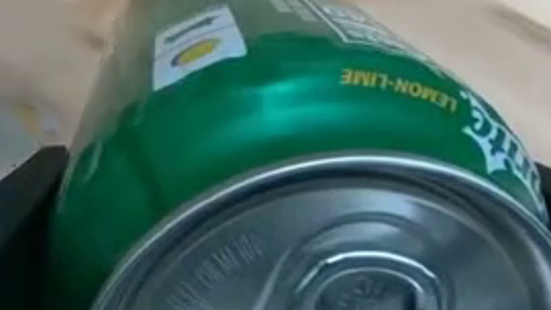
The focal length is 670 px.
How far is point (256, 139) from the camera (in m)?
0.066
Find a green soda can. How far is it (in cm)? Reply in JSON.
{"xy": [311, 262], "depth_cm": 6.5}
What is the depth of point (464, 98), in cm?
7.4
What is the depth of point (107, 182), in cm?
7.2
